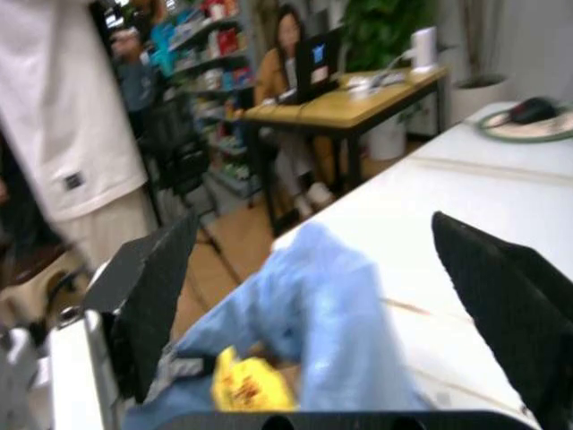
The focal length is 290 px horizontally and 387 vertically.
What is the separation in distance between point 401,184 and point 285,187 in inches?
63.84

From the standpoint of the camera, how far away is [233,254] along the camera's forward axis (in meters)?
2.213

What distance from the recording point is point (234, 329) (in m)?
0.300

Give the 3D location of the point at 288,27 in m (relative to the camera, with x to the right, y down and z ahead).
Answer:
(0.048, -1.003, 2.086)

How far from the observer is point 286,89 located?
2.217 metres

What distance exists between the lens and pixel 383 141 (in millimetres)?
2763

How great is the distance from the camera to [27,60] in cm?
75.2

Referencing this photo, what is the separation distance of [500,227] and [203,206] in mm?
2876

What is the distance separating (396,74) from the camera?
1.545m

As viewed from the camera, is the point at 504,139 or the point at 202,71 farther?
the point at 202,71

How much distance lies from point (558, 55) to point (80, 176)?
107.70 inches

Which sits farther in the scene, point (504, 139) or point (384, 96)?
point (384, 96)

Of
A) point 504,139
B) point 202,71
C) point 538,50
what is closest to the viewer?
point 504,139

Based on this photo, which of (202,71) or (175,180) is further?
(202,71)

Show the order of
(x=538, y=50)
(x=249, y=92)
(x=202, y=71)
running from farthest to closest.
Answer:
(x=202, y=71) > (x=249, y=92) > (x=538, y=50)

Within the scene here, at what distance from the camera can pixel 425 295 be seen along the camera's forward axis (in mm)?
385

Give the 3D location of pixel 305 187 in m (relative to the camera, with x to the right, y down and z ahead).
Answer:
(0.176, -0.146, 2.173)

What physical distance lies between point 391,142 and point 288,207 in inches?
45.18

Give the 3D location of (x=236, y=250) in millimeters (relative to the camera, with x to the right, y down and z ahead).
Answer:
(-350, 211, 2247)

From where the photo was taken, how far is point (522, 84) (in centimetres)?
210.5

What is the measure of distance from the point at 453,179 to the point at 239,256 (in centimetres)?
174.4

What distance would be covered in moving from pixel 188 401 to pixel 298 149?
1.830m
